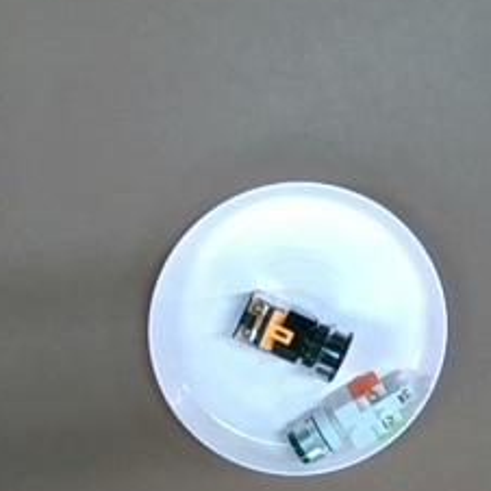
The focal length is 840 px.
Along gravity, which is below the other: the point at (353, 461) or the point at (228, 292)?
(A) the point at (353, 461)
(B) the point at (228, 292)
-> B
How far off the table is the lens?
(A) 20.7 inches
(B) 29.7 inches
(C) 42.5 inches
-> A
